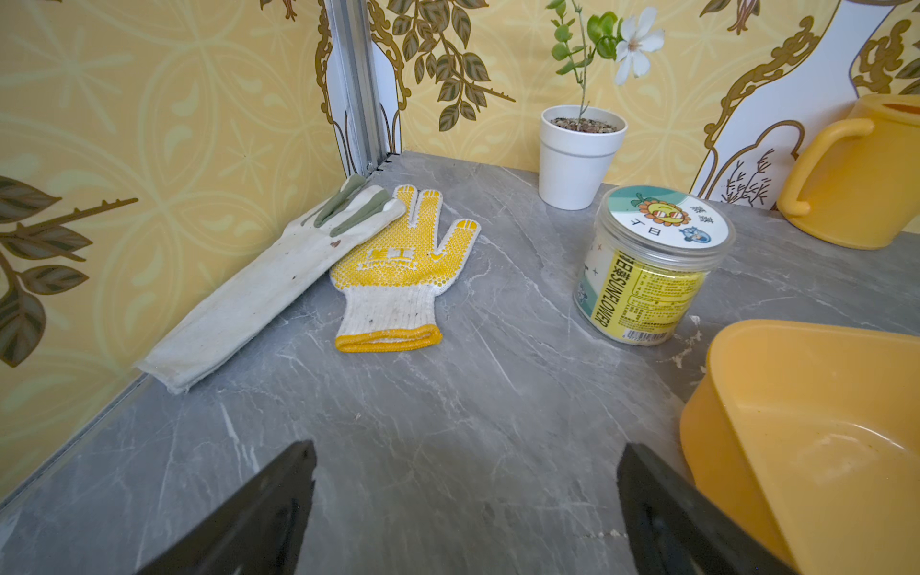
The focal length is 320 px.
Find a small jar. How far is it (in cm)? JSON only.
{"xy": [662, 234], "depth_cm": 19.3}
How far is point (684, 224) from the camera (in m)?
0.202
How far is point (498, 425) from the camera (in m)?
0.194
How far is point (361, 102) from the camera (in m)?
0.443
